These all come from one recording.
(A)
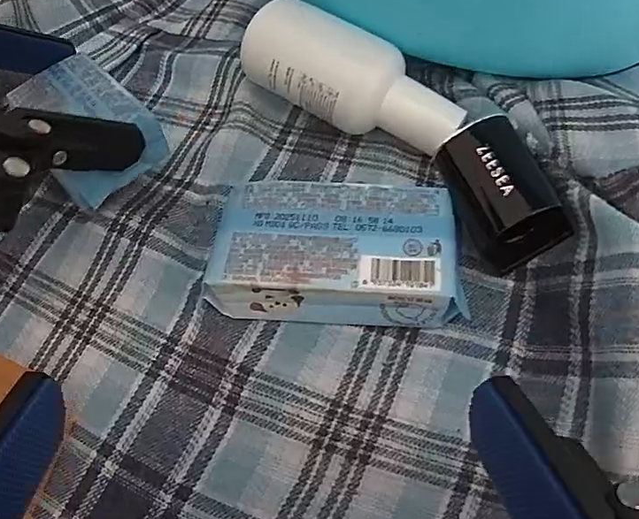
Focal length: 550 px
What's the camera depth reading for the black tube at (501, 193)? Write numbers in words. Sixteen centimetres.
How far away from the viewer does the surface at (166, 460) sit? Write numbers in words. Fifteen centimetres.
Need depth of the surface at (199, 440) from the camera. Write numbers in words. Sixteen centimetres.
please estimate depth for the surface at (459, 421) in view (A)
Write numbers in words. Fifteen centimetres.
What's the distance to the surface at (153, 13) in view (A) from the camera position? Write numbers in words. Twenty-eight centimetres.
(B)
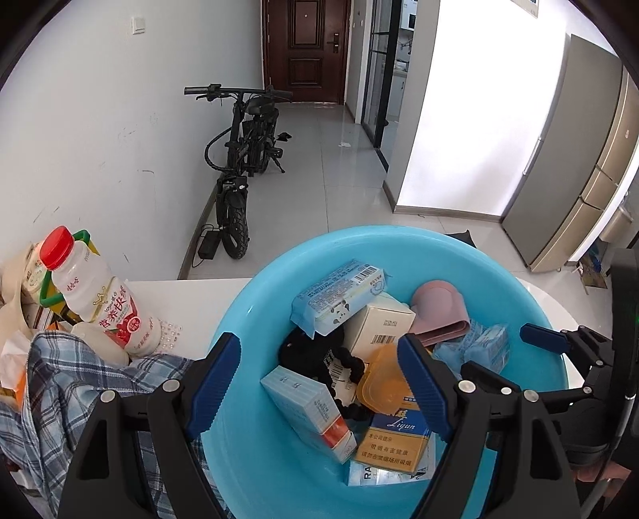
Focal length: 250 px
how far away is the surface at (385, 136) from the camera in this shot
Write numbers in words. Two hundred thirty-two centimetres.
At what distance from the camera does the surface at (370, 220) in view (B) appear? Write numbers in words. One hundred forty-nine centimetres.
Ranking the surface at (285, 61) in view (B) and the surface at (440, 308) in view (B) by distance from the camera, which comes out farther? The surface at (285, 61) in view (B).
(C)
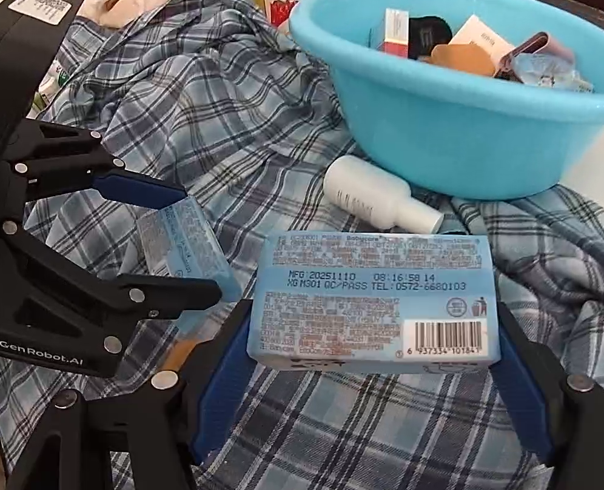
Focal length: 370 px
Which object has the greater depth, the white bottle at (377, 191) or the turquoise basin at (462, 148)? The white bottle.
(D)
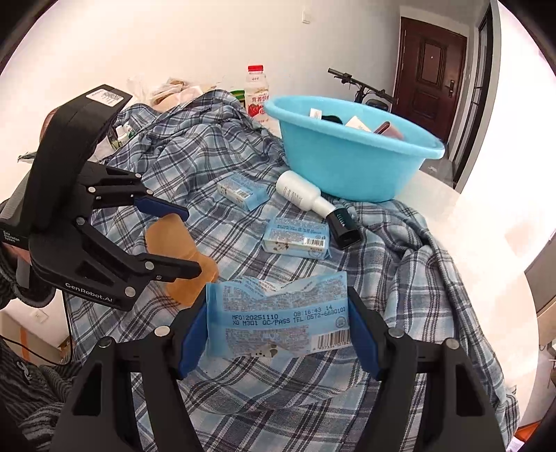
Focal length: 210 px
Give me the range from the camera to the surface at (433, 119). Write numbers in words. Two hundred sixty-one centimetres.
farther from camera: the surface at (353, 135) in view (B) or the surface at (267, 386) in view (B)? The surface at (353, 135) in view (B).
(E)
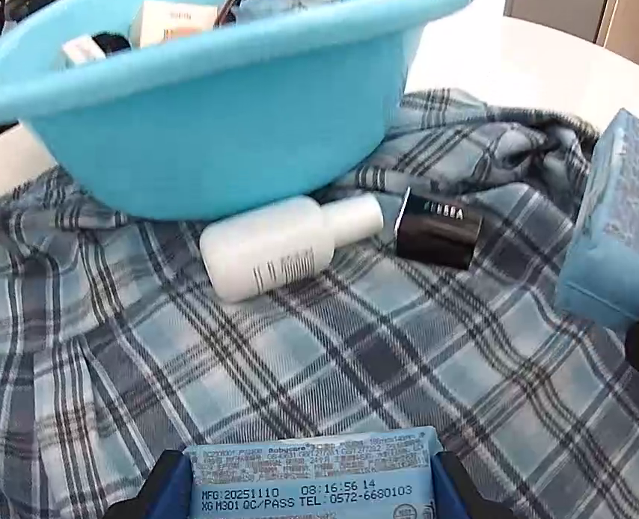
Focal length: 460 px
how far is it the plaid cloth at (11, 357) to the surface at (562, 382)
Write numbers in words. Twenty-nine centimetres.
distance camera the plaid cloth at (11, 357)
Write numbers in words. Twenty-one centimetres.
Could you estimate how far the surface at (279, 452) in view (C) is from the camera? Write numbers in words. Nineteen centimetres.
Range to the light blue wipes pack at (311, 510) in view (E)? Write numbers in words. Ten centimetres.
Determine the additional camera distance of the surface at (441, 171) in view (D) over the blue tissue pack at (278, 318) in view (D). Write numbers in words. One hundred eighty-five centimetres.
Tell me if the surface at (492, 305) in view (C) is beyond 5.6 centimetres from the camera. Yep.
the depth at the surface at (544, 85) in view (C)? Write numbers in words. Twenty-four centimetres.
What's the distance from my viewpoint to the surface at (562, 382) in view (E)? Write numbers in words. Nineteen centimetres.
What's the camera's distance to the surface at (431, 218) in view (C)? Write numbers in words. Twenty-four centimetres.
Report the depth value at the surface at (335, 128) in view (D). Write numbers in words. Twenty centimetres.
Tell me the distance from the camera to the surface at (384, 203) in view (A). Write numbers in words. Seventeen centimetres.
